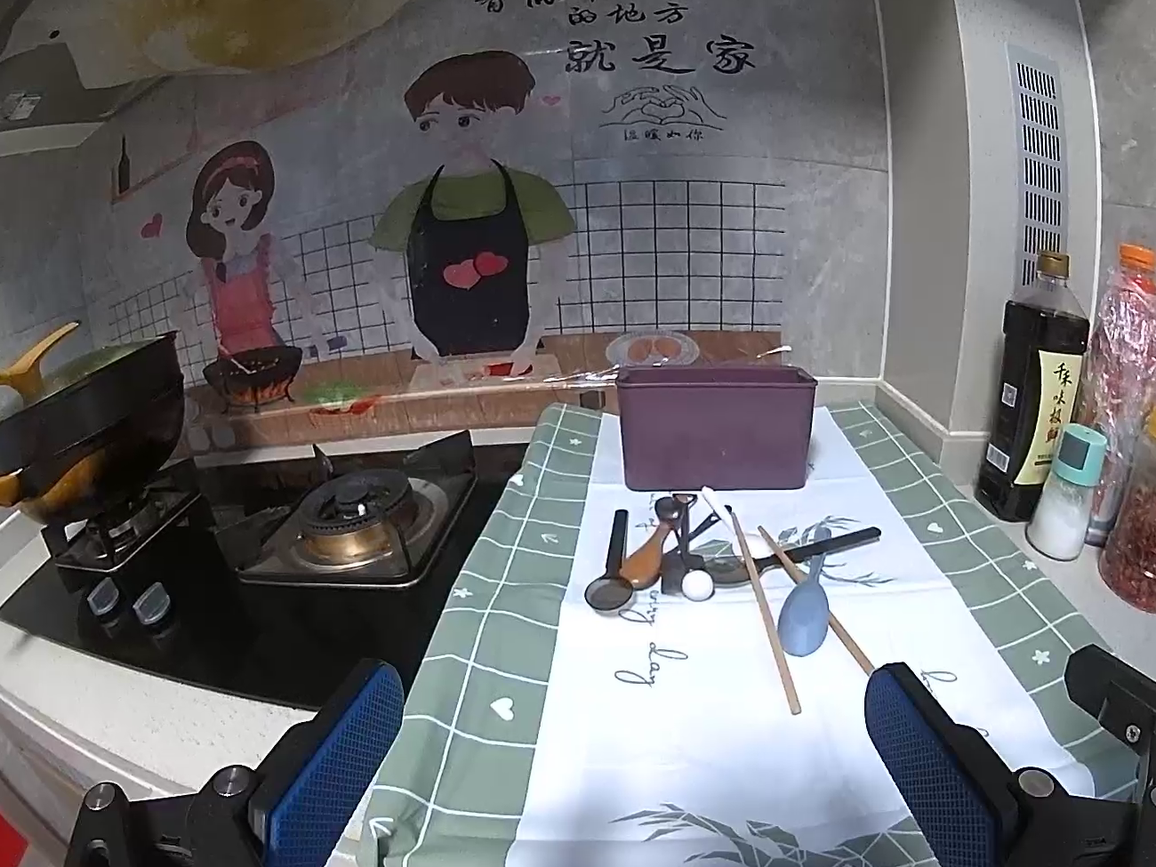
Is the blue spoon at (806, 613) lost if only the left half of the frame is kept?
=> yes
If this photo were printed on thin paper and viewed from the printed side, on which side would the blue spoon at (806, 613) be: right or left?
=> right
